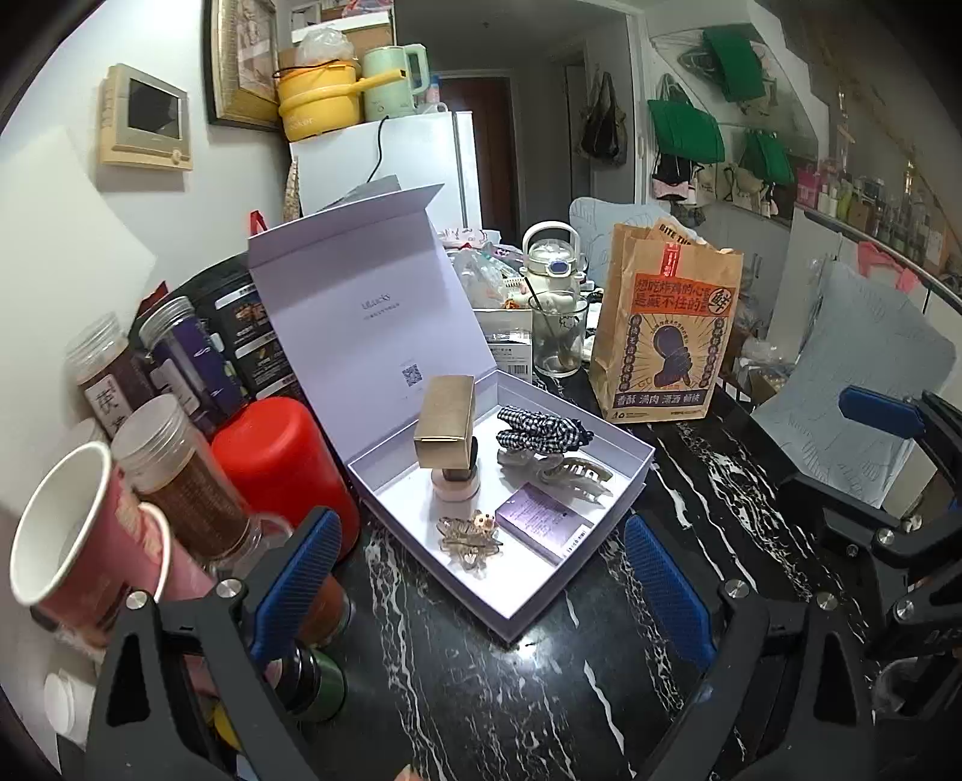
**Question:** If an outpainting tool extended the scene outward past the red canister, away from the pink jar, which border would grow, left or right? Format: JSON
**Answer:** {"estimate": "left"}

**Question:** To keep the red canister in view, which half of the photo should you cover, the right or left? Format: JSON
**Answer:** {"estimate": "right"}

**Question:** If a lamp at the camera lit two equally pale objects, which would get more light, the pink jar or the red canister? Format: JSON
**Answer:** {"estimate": "the red canister"}

